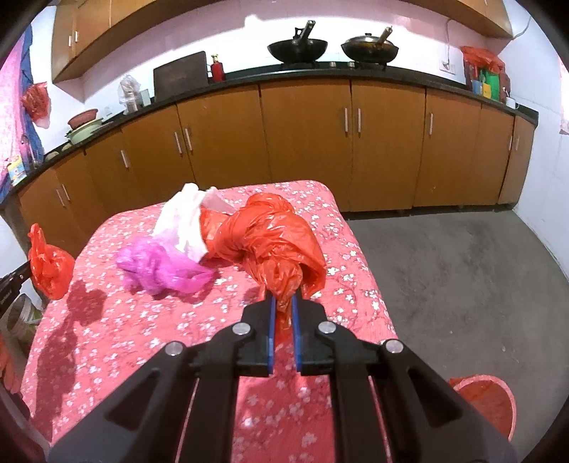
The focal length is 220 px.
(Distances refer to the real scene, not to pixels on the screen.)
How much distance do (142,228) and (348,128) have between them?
34.46 inches

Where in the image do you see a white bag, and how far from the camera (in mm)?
(185, 221), 241 mm

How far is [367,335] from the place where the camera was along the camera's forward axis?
17.7 cm

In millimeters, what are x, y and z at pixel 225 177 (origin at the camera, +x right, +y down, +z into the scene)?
(-280, -264, 1015)

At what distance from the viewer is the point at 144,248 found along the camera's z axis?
216 millimetres

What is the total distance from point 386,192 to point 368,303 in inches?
39.01

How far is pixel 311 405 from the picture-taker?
0.434 feet

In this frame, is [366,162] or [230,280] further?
[366,162]

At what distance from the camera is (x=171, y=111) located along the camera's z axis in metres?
0.802

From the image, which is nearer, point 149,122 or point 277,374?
point 277,374

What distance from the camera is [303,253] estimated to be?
12.3 centimetres

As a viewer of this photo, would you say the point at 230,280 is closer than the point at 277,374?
No

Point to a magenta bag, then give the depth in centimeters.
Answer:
[160,267], 21.6 centimeters

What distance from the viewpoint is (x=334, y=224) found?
0.319 meters

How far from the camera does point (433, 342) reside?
1.856 feet

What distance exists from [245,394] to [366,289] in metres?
0.162

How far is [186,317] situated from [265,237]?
159 millimetres

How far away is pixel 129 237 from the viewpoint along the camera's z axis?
359 mm

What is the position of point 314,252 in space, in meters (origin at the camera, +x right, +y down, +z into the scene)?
(0.018, 0.012, 0.125)
